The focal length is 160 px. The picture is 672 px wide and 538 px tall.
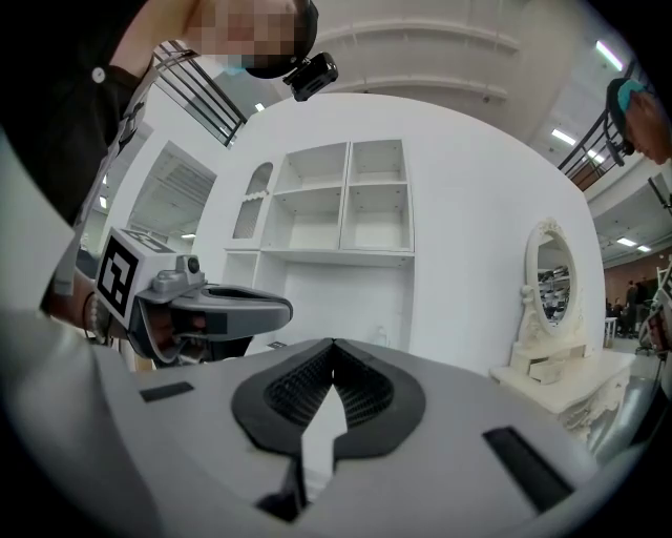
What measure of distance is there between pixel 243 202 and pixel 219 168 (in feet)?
4.977

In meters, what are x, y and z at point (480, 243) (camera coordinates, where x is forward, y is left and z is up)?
(0.636, -0.731, 0.113)

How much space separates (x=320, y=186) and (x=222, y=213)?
1.210 meters

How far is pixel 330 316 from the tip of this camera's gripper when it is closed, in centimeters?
76.7

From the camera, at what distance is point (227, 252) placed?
80.8cm

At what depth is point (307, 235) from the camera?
96.1 centimetres

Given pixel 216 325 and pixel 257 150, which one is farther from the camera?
pixel 257 150

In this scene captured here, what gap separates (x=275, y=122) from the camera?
4.809 feet

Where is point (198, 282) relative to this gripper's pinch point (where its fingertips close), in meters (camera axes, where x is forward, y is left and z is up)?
(0.047, 0.156, 0.033)

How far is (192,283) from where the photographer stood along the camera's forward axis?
14.0 centimetres

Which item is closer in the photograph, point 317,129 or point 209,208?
point 317,129

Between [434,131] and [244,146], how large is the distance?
2068 millimetres

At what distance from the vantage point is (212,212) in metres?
1.395

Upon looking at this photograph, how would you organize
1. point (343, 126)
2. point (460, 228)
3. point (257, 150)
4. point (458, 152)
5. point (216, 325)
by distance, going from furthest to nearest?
point (257, 150)
point (343, 126)
point (458, 152)
point (460, 228)
point (216, 325)

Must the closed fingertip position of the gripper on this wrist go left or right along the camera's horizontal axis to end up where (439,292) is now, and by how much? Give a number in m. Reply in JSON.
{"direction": "right", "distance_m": 0.496}

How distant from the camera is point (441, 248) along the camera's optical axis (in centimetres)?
70.8

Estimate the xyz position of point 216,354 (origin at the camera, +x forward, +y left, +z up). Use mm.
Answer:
(148, 143, -107)

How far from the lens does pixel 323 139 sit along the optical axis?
3.680ft

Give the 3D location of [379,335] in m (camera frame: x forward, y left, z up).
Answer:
(0.569, -0.167, -0.271)

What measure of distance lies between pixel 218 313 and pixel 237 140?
275.6cm

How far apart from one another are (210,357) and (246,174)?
68.12 inches

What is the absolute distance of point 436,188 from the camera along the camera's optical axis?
775mm

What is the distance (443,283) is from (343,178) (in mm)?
690

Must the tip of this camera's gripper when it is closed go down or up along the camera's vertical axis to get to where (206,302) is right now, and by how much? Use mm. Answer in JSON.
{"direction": "up", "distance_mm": 22}

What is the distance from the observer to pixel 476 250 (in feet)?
2.088

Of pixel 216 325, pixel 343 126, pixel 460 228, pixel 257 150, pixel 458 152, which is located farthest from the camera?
pixel 257 150

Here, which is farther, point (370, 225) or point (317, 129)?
point (317, 129)
